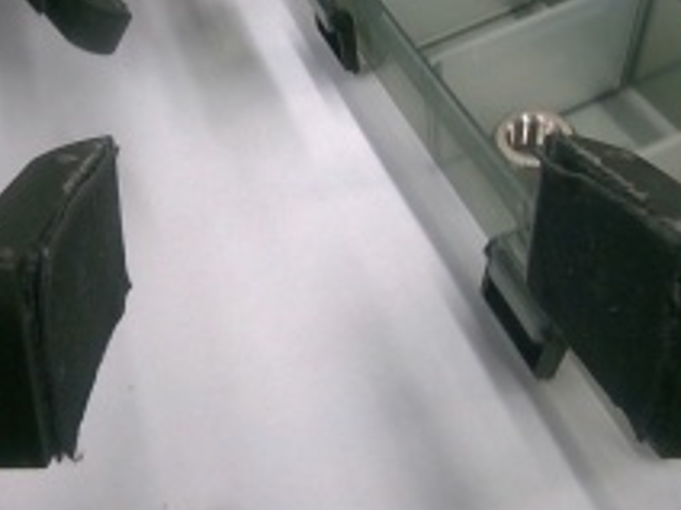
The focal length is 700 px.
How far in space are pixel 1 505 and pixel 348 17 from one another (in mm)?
166

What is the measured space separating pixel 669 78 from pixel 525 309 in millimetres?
88

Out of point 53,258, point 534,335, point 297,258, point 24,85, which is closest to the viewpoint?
point 53,258

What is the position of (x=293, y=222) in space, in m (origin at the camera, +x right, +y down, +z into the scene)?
(-0.014, -0.010, 0.205)

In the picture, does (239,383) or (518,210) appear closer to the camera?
(518,210)

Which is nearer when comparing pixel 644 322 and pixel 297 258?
pixel 644 322

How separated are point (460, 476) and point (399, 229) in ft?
0.224

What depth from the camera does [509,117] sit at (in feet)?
0.665

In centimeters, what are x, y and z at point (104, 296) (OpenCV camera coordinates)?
(-3.0, 0.5, 8.7)

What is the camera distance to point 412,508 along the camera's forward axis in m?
0.159

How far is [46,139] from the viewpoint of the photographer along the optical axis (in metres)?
0.240

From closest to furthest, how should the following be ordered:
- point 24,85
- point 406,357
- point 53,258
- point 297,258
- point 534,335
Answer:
point 53,258, point 534,335, point 406,357, point 297,258, point 24,85

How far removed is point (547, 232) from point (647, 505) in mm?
85

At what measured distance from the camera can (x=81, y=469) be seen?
0.173 m

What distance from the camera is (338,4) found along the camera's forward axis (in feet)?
0.684

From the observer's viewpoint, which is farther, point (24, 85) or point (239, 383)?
point (24, 85)

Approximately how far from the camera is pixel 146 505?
16.7 cm

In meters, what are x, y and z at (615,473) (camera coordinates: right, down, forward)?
(0.058, 0.046, 0.159)

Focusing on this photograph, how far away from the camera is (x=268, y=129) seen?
227mm

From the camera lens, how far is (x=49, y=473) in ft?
0.570

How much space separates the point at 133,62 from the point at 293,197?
9.7 cm

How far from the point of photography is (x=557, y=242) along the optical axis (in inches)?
3.85

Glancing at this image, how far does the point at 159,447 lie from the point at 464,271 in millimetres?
90
